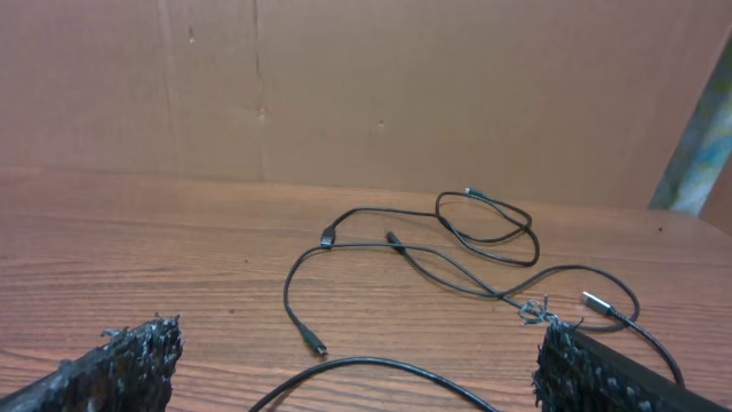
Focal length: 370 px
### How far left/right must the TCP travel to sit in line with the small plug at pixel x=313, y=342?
1.7 in to the left

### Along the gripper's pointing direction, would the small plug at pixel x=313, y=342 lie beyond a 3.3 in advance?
Yes

